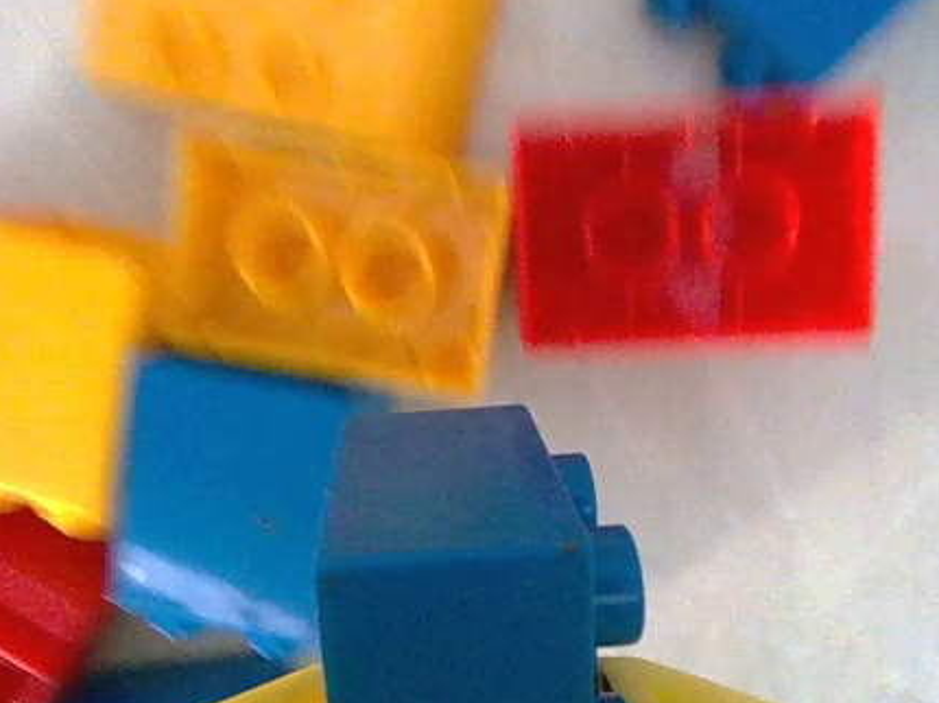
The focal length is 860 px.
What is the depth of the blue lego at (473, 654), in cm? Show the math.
Physical size ≈ 1.9 cm
Edge pixels: (324, 654), (595, 654)
Size in the image = 595 − 324 = 271 px
Depth = focal length × physical size / size in the image = 860 × 1.9 / 271 = 6.0 cm
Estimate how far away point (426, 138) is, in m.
0.126
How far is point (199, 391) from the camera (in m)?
0.119
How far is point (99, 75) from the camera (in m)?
0.124
